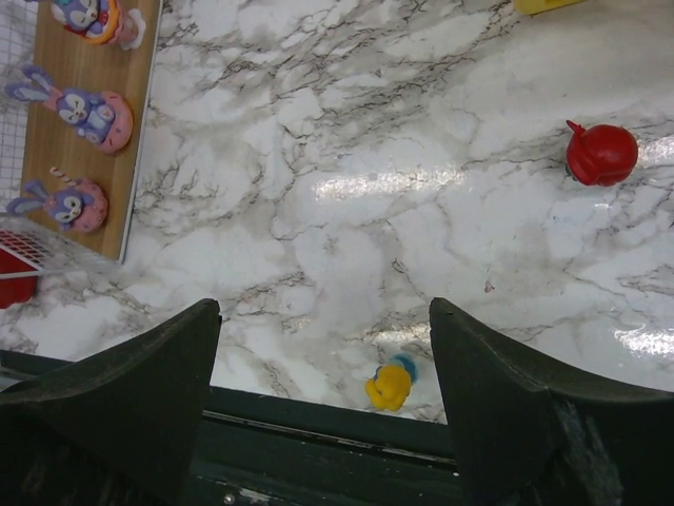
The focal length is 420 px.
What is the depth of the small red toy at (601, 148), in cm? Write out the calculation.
True size ≈ 3.4 cm
Edge pixels: (599, 184), (603, 124)
Size in pixels = √((603 - 599)² + (184 - 124)²) = 60 px
Distance = focal length × true size / size in pixels = 420 × 3.4 / 60 = 23.8 cm
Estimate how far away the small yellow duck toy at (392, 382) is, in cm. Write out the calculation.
True size ≈ 2.7 cm
Edge pixels: (377, 369), (407, 395)
Size in pixels = √((407 - 377)² + (395 - 369)²) = 40 px
Distance = focal length × true size / size in pixels = 420 × 2.7 / 40 = 28.4 cm
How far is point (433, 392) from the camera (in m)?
0.32
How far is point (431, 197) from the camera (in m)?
0.31
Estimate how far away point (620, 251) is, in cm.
26.3
